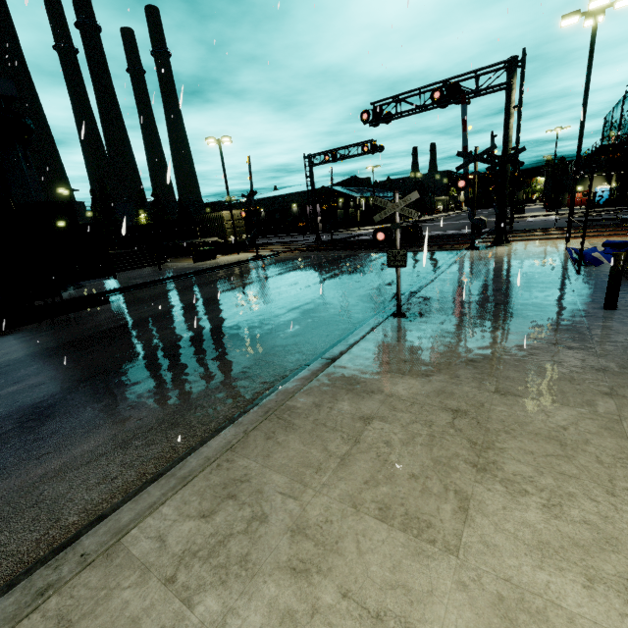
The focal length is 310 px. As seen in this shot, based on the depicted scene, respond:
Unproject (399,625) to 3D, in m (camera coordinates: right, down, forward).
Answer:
(0.54, 1.96, 1.98)

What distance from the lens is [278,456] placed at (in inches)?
139

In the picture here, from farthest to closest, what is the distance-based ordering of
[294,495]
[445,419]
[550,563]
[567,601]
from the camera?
[445,419], [294,495], [550,563], [567,601]

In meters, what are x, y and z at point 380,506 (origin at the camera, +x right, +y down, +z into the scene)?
(0.59, 1.71, 2.79)

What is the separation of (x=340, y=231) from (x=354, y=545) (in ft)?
185

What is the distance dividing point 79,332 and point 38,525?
874 cm

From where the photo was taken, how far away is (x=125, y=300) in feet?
48.8

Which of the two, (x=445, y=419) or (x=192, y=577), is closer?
(x=192, y=577)

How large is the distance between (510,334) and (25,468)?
26.3 ft

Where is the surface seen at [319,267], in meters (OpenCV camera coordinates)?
(0.32, -2.76, 18.56)

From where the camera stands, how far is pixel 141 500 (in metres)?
3.10

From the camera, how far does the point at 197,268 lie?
881 inches

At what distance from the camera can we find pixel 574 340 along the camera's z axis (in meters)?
5.51

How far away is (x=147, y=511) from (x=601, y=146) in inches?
2345

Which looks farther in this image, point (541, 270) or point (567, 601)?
point (541, 270)

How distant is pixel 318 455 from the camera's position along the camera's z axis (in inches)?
137

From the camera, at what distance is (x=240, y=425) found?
411cm

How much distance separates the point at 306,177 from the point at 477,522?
3456 cm

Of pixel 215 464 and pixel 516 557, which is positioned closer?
pixel 516 557

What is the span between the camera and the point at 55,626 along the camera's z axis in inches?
85.4

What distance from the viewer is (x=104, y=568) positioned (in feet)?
8.27

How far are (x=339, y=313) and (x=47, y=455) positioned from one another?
698cm

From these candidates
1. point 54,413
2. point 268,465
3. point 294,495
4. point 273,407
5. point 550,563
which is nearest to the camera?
point 550,563
